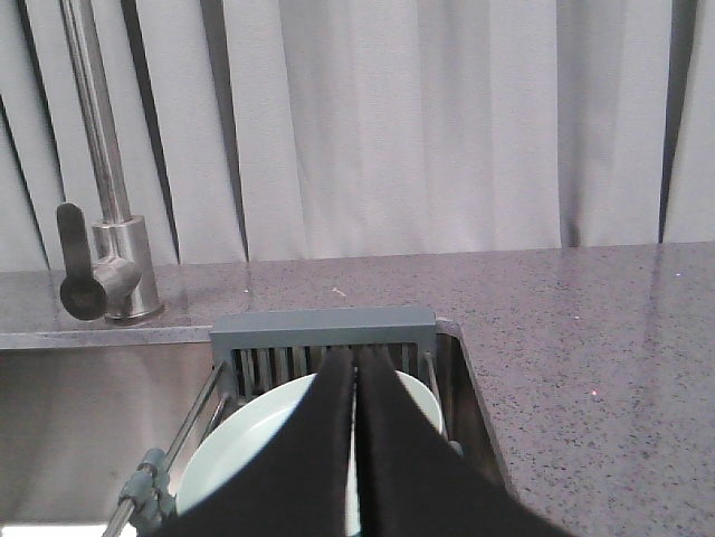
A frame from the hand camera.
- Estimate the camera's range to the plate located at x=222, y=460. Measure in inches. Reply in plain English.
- The distance between the lens and the plate located at x=222, y=460 is 15.9 inches.
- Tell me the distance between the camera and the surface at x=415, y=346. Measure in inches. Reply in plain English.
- Relative to the camera, the surface at x=415, y=346 sits at a depth of 18.5 inches.
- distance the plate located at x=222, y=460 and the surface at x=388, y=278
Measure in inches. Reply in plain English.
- A string stretched from the plate located at x=222, y=460 to the surface at x=388, y=278 would measure 9.8 inches.
